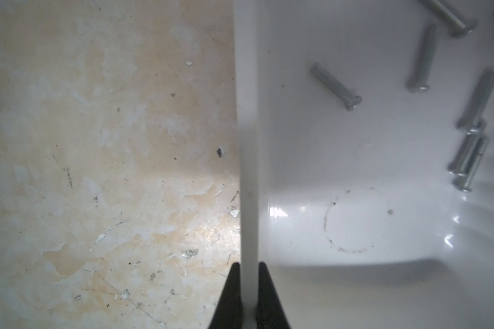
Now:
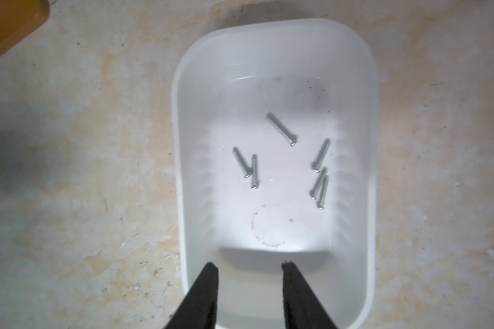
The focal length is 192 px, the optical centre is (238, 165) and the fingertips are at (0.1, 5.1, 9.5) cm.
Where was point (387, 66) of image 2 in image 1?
out of view
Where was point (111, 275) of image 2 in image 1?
[85, 278]
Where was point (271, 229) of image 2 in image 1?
[355, 227]
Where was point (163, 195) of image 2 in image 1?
[162, 163]
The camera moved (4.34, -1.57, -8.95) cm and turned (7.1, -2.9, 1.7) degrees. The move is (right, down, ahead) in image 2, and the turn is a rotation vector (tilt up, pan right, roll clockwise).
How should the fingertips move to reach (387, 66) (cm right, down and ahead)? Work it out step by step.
Match in image 1: out of view, so can't triangulate
Depth ≈ 19.5 cm
Right of the camera ≈ 15.1 cm
Down from the camera ≈ -9.5 cm
From the fingertips = (right, down, depth) - fingertips = (15.1, -9.5, 19.5) - (0.1, 5.1, 9.5) = (15.0, -14.6, 10.0) cm
Between the fingers? no
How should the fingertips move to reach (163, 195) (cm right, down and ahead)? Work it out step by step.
Match in image 1: (162, 163)
Lens distortion: small
Corrected for the turn = (162, 163) rotated by (-7.1, 2.9, -1.7) degrees = (173, 189)
Shift in x = 173 - 163 = 10 px
Pixels from centre = 173 - 238 = -65 px
Depth = (focal length * move right - pixels from centre * move ahead) / shift = (192 * 4.34 - (-65) * (-8.95)) / 10 = (833.28 - 581.75) / 10 = 251.53 / 10 = 25.2 cm
Right of the camera ≈ -9.9 cm
Down from the camera ≈ 3.6 cm
From the fingertips = (right, down, depth) - fingertips = (-9.9, 3.6, 25.2) - (0.1, 5.1, 9.5) = (-10.0, -1.5, 15.7) cm
Between the fingers? no
